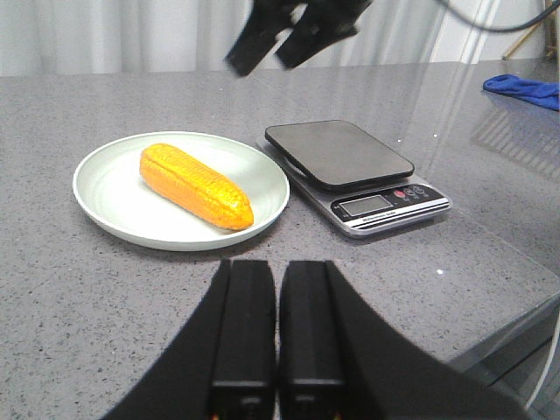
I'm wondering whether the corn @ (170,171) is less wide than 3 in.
yes
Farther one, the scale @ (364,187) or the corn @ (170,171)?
the scale
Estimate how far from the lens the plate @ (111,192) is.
404 mm
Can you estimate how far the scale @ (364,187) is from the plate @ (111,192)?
250 mm
